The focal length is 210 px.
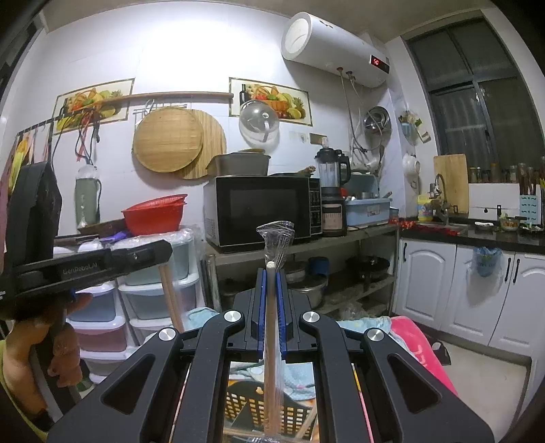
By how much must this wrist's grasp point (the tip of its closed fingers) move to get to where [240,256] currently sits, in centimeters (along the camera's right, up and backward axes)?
(-11.1, -8.3, -62.0)

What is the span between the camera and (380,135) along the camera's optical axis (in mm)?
1405

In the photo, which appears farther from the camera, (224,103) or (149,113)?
(224,103)

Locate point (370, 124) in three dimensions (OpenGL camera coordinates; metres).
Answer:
(0.810, 0.801, -1.416)

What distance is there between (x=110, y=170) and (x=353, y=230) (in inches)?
52.74

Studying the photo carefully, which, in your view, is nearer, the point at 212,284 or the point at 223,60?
the point at 212,284

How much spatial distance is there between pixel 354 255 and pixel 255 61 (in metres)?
1.58

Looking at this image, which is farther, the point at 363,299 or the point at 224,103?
the point at 363,299

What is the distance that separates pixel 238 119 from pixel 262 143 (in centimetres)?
20.7

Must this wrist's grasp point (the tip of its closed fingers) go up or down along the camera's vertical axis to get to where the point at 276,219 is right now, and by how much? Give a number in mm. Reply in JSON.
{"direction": "up", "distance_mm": 52}

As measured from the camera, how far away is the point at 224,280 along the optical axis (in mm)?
1091

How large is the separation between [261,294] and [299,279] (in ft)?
3.12

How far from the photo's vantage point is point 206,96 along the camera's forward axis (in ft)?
3.30

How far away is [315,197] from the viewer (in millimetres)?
906

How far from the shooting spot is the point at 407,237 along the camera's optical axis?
3.759ft

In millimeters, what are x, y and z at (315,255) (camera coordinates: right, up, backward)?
(298, -206, -1353)

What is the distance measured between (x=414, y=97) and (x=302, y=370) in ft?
7.04

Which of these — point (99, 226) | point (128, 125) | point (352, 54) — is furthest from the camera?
point (352, 54)

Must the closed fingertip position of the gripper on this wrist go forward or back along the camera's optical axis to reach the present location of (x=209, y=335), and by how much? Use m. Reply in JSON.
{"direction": "back", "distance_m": 0.063}

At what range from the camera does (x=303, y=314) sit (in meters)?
0.08

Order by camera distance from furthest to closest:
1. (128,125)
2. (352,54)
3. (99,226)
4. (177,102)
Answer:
(352,54)
(177,102)
(128,125)
(99,226)

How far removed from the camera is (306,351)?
2.58 inches

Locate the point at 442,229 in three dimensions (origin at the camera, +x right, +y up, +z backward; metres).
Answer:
(1.006, -0.033, -0.914)

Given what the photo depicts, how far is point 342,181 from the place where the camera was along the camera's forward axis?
100.3cm

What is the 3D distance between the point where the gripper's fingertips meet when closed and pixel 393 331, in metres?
0.58

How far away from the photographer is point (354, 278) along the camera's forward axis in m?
1.27

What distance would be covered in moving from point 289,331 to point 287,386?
15.80 inches
